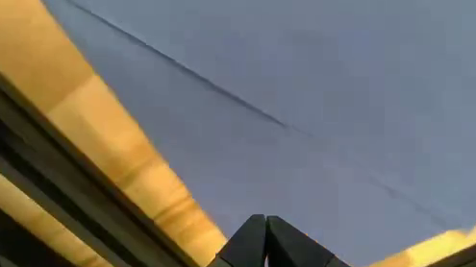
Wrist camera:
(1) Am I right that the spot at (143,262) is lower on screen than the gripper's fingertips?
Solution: yes
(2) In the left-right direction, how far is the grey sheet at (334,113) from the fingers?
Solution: right: 3.5 cm
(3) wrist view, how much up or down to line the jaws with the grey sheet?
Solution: up: 3.3 cm
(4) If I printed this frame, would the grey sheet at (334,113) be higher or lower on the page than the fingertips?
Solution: higher
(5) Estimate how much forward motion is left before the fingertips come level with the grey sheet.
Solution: approx. 4.4 cm
